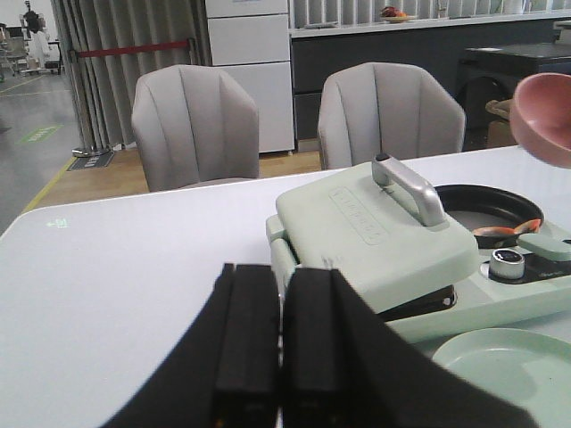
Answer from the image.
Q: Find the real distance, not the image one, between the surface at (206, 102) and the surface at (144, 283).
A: 4.0 ft
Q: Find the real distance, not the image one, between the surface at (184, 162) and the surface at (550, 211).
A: 4.4 ft
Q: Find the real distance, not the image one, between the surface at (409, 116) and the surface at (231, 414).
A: 4.8 ft
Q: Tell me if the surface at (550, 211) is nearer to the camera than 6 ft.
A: yes
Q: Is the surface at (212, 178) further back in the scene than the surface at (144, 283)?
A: yes
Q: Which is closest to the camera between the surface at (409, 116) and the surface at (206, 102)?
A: The surface at (409, 116) is in front.
